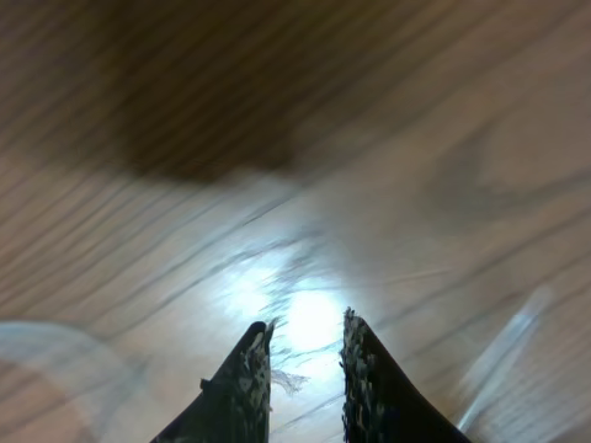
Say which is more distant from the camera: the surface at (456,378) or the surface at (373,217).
the surface at (456,378)
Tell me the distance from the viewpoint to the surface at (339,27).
about 0.131 m
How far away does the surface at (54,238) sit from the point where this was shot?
about 0.140 m
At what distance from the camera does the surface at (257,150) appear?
about 0.139 m
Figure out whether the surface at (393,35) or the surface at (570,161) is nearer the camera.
the surface at (393,35)
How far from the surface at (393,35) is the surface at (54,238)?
about 0.136 m
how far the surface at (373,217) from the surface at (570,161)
about 0.082 m
